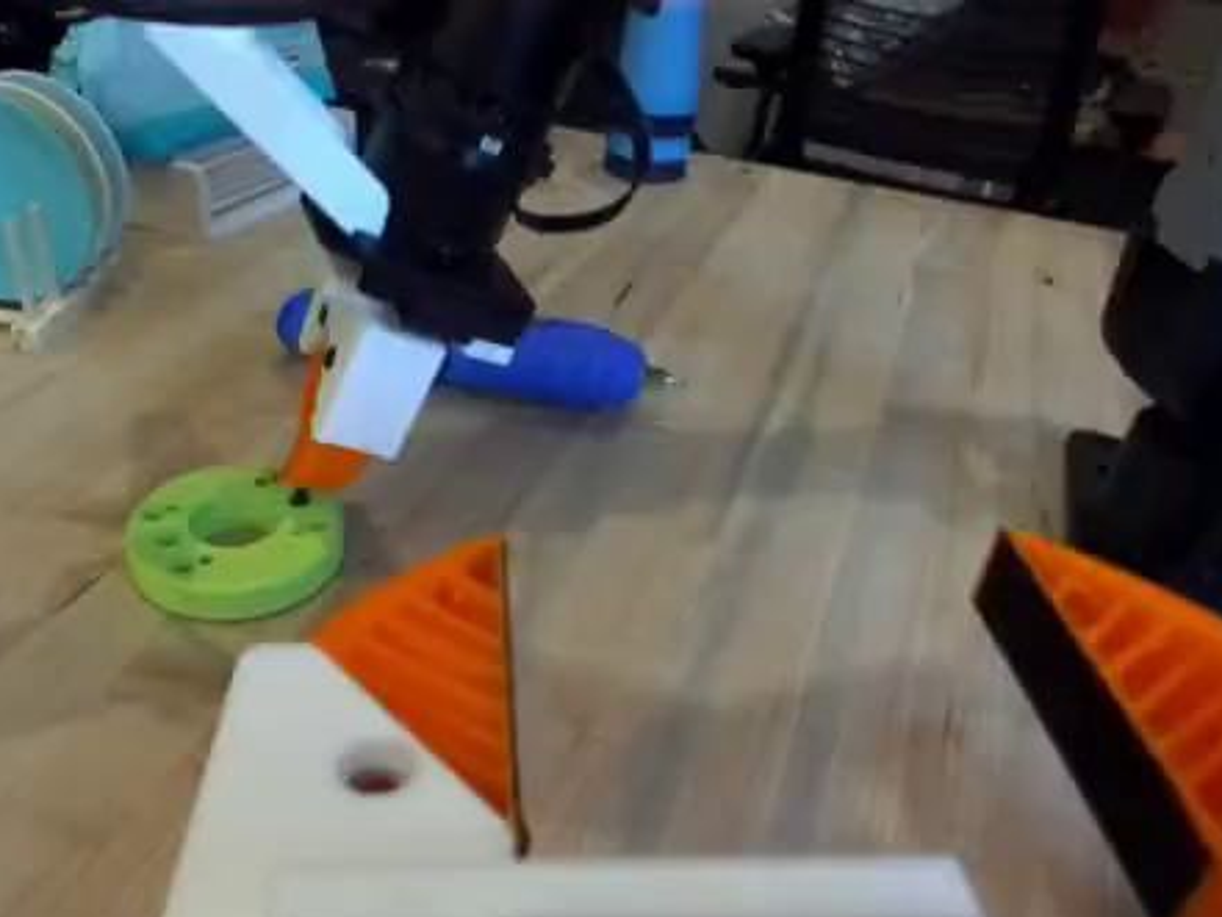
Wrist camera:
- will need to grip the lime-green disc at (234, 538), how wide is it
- About 8.7cm.
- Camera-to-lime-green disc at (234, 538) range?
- About 44.5cm.
